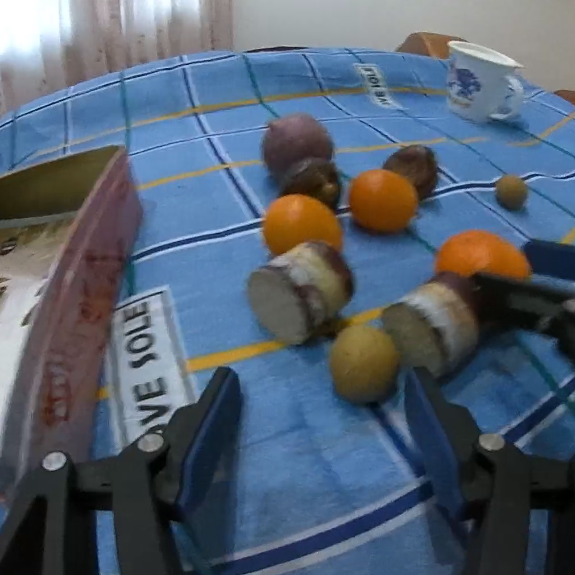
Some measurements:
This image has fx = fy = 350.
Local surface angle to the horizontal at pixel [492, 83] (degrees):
81°
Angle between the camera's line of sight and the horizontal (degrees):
46°
